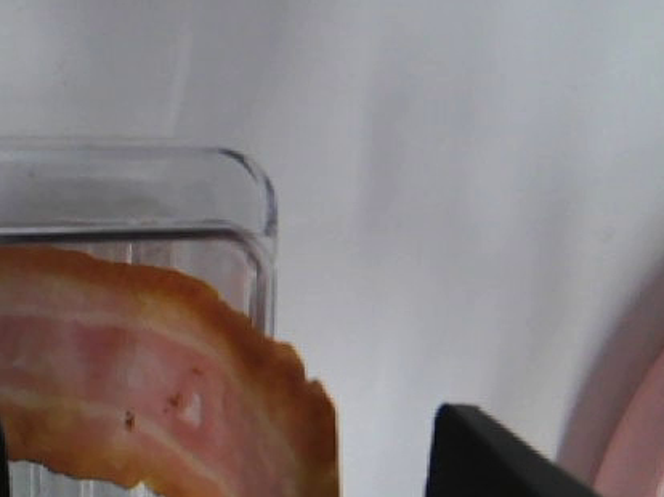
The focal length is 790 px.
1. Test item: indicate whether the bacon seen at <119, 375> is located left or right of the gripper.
left
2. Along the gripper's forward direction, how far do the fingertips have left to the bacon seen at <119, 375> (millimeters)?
37 mm
